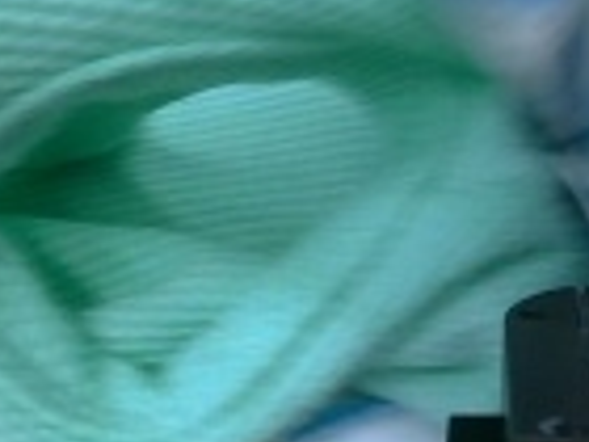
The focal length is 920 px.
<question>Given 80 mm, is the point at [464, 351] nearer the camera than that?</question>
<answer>nope</answer>
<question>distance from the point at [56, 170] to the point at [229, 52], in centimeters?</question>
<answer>Around 3.9 cm, point to point.</answer>
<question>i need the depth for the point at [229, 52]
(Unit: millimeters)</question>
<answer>Roughly 102 mm from the viewpoint.</answer>
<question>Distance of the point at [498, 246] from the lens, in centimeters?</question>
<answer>Close to 11.4 cm.</answer>
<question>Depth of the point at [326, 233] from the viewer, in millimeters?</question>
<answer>I'd estimate 122 mm.</answer>
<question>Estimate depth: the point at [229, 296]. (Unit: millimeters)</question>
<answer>I'd say 121 mm.</answer>
